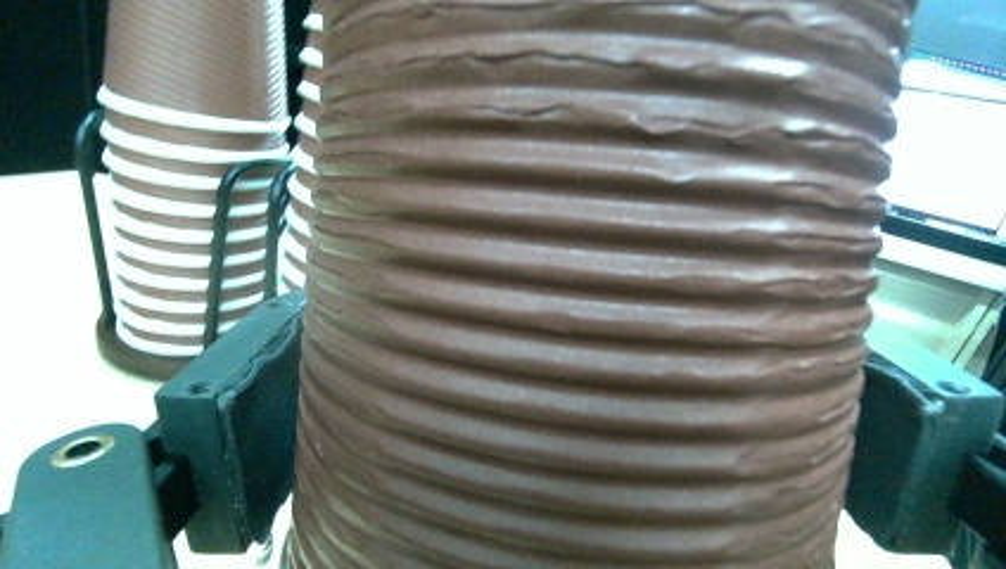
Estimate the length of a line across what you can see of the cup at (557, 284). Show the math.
Actual span ≈ 6.5 cm
Edge pixels: (309, 284), (874, 284)
Span in pixels = 874 - 309 = 565 px
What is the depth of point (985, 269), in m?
1.271
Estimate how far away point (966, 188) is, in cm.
155.3
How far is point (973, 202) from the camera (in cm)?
155.6
